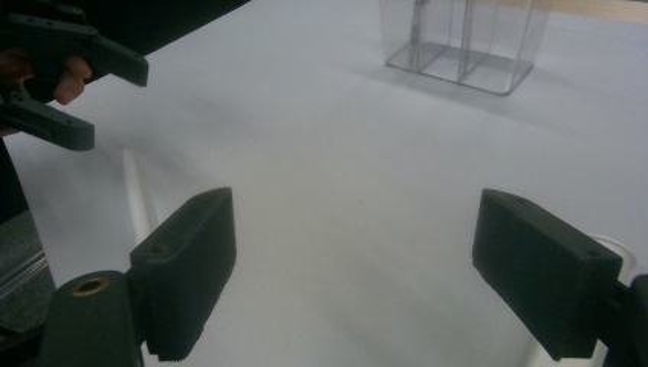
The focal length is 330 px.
Given the spot at pixel (388, 230) and the spot at pixel (609, 257), return the one closer to the camera. -> the spot at pixel (609, 257)
Okay, the spot at pixel (387, 153) versus the spot at pixel (254, 321): which one's closer to the camera? -> the spot at pixel (254, 321)
Find the distance between the spot at pixel (387, 153) and the spot at pixel (613, 120). [meters] -> 0.161 metres
